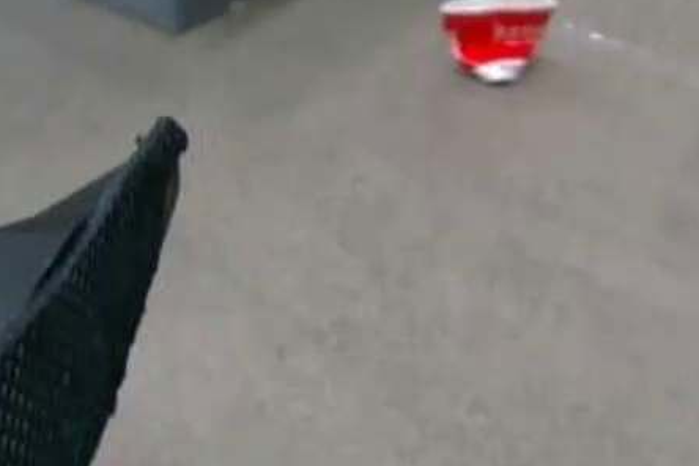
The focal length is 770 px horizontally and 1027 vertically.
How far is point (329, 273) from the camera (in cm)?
79.0
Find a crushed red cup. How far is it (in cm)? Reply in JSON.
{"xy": [498, 32], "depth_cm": 103.8}
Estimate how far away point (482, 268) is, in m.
0.800
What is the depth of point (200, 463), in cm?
62.1
